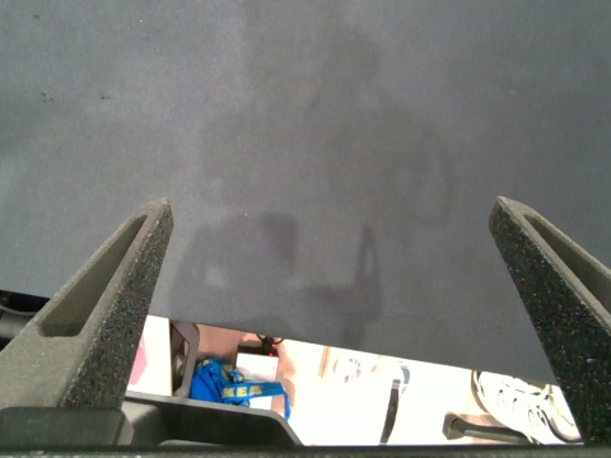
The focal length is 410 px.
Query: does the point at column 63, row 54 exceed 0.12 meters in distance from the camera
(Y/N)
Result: Y
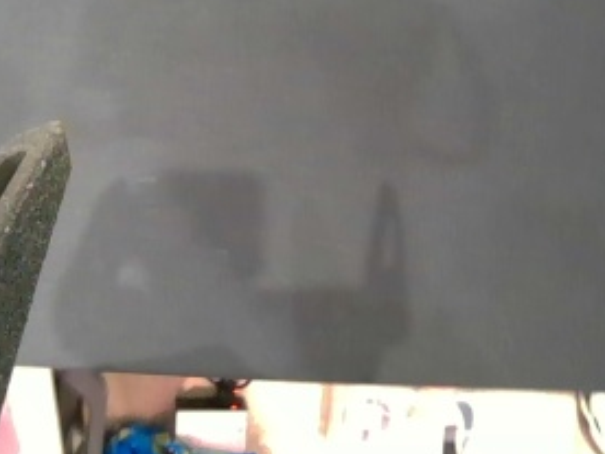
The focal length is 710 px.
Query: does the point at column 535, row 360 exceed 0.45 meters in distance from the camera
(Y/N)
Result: N
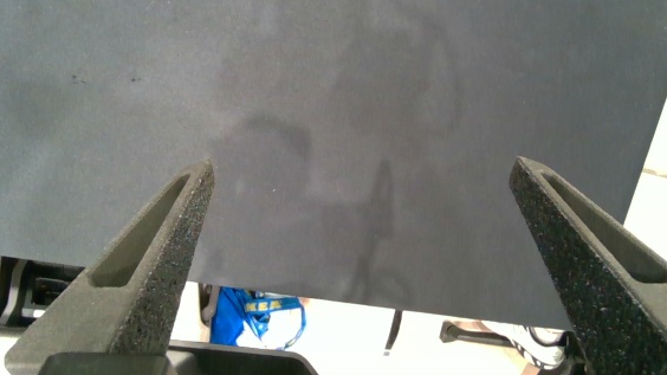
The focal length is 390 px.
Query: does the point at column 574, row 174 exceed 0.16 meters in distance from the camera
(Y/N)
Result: Y
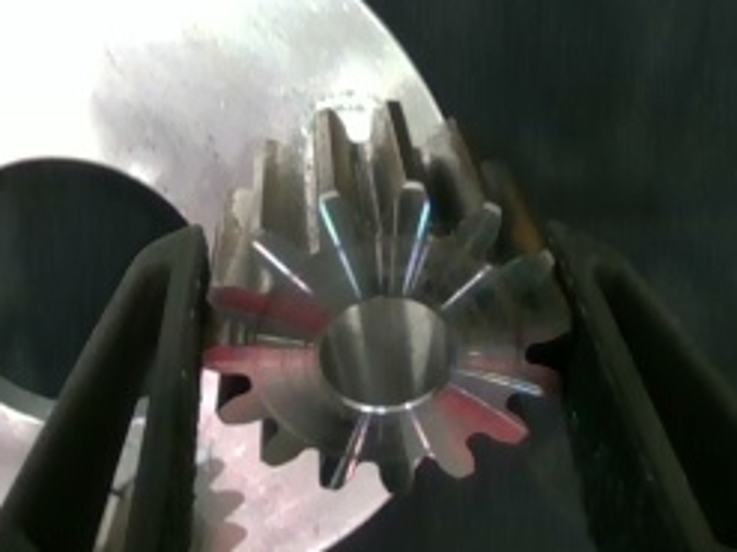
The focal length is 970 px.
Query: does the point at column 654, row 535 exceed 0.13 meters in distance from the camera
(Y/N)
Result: N
